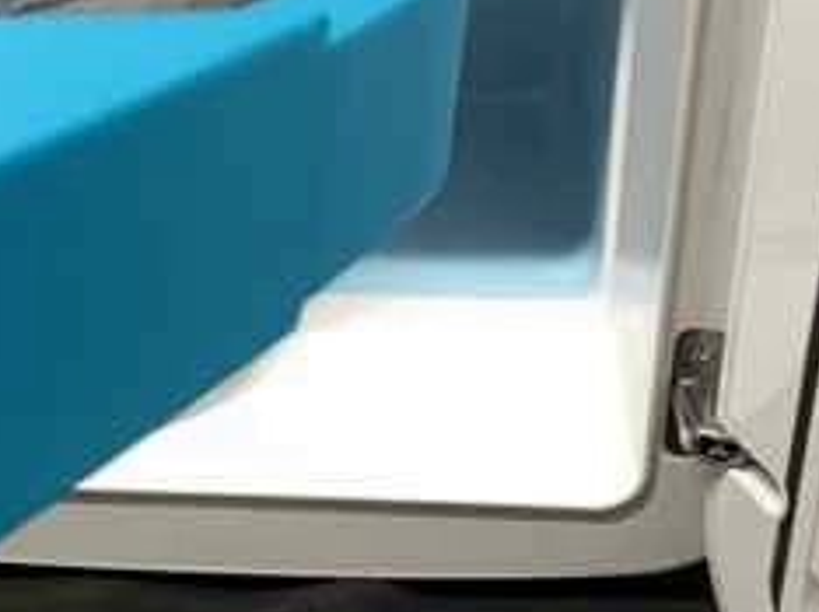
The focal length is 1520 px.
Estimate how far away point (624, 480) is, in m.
0.37
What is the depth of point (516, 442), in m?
0.39
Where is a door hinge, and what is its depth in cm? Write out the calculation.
Pixel: (701, 438)
Edges: (682, 334), (711, 464)
Span in the image = √((711 - 682)² + (464 - 334)²) = 133 px
Real span ≈ 2.9 cm
Depth = focal length · real span / span in the image = 1520 · 2.9 / 133 = 33.1 cm
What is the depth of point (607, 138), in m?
0.42
